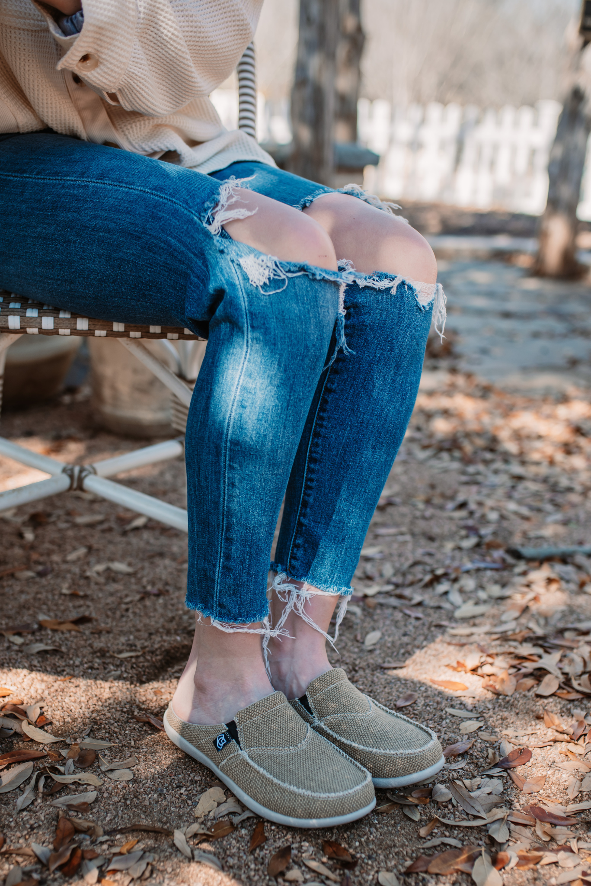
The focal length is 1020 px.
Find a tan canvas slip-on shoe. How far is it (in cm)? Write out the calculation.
Pixel: (279, 765)
Edges: (166, 713), (373, 807)
Size in the image = sqrt((373 - 166)^2 + (807 - 713)^2) = 227 px
Actual size ≈ 21.8 cm
Distance = focal length * actual size / size in the image = 1020 * 21.8 / 227 = 98.0 cm
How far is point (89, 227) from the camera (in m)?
0.981
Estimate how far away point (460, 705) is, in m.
1.172
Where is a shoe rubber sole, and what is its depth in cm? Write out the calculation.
Pixel: (251, 801)
Edges: (166, 732), (355, 820)
Size in the image = sqrt((355 - 166)^2 + (820 - 732)^2) = 208 px
Actual size ≈ 19.8 cm
Distance = focal length * actual size / size in the image = 1020 * 19.8 / 208 = 97.1 cm
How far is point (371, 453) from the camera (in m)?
1.044
